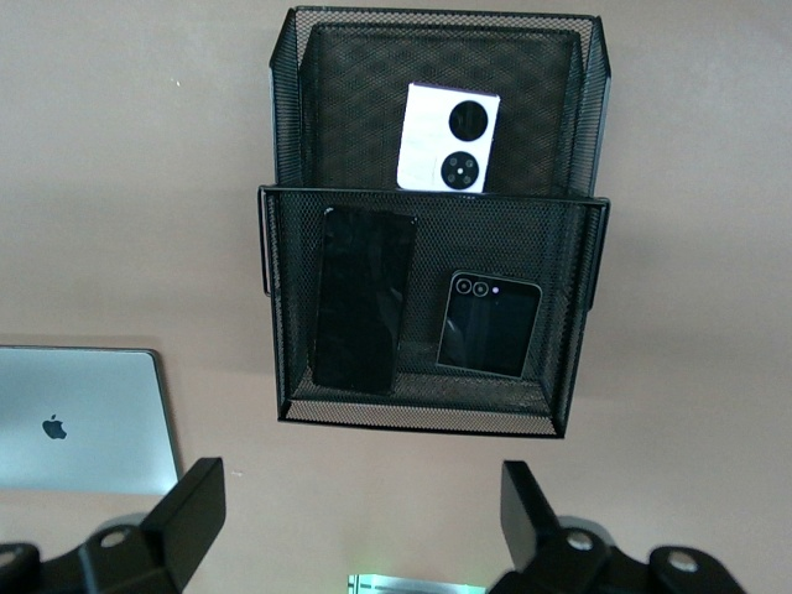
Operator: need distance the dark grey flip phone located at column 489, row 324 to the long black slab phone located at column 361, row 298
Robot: About 104 millimetres
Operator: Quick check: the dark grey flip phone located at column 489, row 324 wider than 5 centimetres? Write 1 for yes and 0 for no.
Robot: 1
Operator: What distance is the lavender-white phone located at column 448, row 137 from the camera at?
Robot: About 393 millimetres
